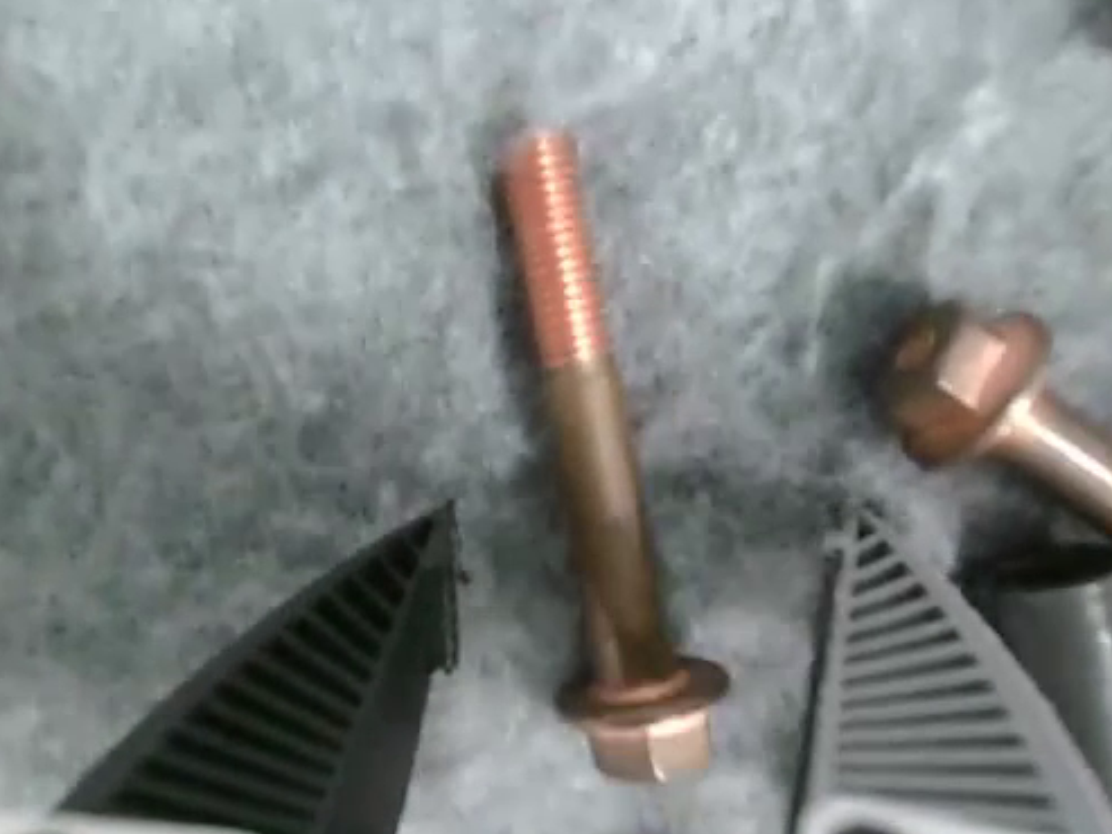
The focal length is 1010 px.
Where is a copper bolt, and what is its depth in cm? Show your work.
Position in the image: (587, 460)
Opposite edges: (496, 180), (667, 776)
Size in the image = sqrt((667 - 496)^2 + (776 - 180)^2) = 620 px
Physical size ≈ 7.1 cm
Distance from the camera = focal length * physical size / size in the image = 1010 * 7.1 / 620 = 11.6 cm
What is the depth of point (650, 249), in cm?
12.2
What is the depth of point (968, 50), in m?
0.119
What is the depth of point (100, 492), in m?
0.126
